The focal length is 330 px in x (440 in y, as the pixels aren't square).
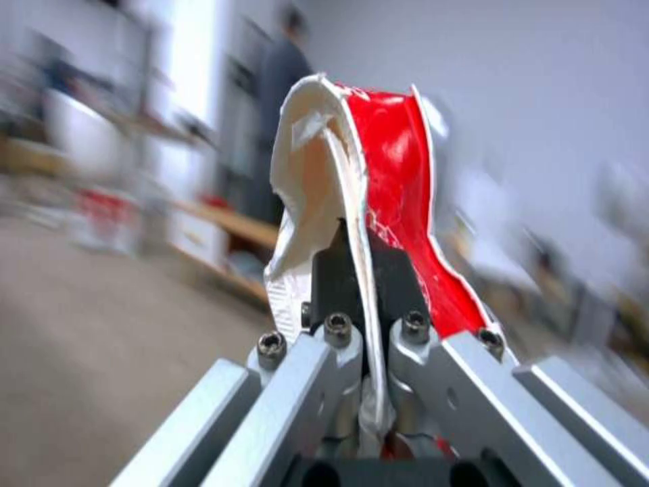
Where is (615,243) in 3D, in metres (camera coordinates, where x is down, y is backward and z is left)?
(0.019, -2.867, -2.557)

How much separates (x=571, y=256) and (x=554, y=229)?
22.8 centimetres

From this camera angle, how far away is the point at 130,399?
1.086 meters

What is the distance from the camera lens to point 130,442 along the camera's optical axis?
3.030 feet

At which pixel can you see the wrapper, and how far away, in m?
(391, 182), 0.149 m

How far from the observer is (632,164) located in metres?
2.760

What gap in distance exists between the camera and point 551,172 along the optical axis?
9.930 feet

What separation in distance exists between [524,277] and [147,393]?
2442 millimetres

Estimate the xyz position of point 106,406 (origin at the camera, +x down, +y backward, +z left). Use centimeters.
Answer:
(39.3, -103.1, 69.3)

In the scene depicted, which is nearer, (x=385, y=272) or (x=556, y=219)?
(x=385, y=272)

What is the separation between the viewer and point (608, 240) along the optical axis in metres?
2.888

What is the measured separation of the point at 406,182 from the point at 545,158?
355.4 cm

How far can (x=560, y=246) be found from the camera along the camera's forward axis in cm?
305.2

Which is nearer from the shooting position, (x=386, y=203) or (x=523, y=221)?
(x=386, y=203)

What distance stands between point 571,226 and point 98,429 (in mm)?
3625

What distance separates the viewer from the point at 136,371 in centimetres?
122.5

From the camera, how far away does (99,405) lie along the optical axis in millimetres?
1029

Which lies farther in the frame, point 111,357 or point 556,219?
point 556,219
